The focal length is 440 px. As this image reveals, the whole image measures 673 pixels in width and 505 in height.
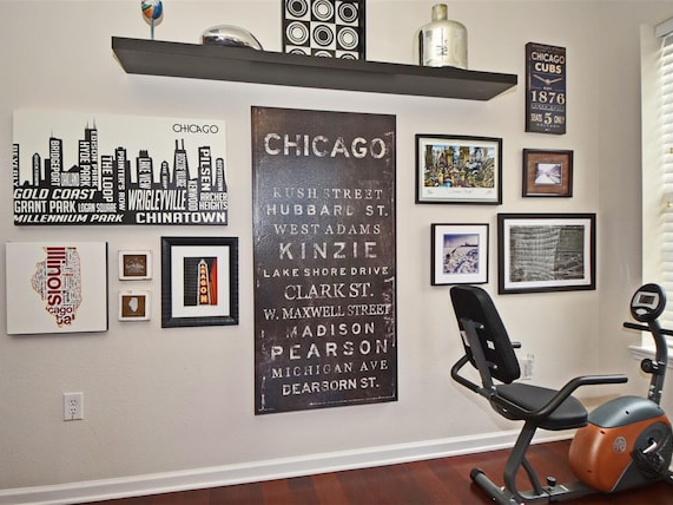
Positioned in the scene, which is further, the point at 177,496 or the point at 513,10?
the point at 513,10

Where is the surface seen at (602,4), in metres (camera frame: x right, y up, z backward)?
(1.61, 1.51, -2.70)

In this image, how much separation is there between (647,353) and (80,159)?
3.08m

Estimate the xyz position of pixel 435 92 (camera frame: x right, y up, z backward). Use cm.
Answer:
(53, 86, -237)

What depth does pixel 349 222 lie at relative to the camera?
91.1 inches

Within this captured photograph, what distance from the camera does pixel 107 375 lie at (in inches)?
80.6

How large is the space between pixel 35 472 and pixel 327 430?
1375mm

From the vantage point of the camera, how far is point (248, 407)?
2204mm

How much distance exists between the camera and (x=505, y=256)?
8.34ft

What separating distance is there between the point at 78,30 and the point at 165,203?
2.89ft

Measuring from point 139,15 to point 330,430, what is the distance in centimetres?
227

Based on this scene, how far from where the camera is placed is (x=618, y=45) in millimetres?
2594

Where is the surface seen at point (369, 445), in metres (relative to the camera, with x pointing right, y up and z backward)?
(0.18, -1.04, -2.37)

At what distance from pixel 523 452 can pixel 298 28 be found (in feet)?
7.34

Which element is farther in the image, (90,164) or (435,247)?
(435,247)

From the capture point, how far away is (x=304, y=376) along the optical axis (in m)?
2.26

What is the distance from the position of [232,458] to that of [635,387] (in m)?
2.30

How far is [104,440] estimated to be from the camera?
204 centimetres

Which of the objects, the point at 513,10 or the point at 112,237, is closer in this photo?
the point at 112,237

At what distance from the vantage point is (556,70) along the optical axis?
2.63 m

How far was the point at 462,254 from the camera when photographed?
2474 millimetres
